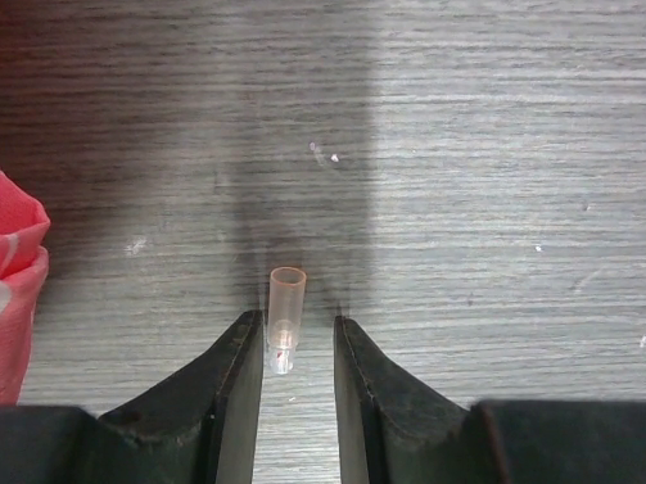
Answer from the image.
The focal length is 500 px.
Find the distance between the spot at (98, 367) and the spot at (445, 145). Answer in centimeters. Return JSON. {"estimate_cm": 12.2}
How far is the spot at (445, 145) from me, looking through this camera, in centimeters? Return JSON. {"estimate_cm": 13.1}
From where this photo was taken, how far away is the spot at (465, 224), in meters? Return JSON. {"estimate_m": 0.142}
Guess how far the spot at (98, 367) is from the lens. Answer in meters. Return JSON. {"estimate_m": 0.154}
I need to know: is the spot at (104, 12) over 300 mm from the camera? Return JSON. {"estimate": false}
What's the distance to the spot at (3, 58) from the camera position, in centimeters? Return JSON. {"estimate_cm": 11.3}
